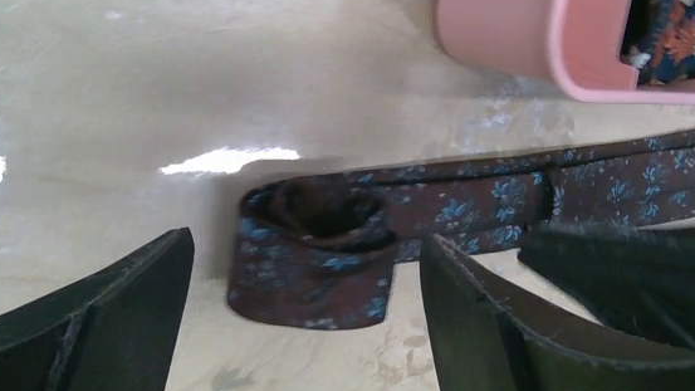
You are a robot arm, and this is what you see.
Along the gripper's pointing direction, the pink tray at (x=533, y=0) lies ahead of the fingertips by 8.4 cm.
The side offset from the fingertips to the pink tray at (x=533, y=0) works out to 8.4 cm right.
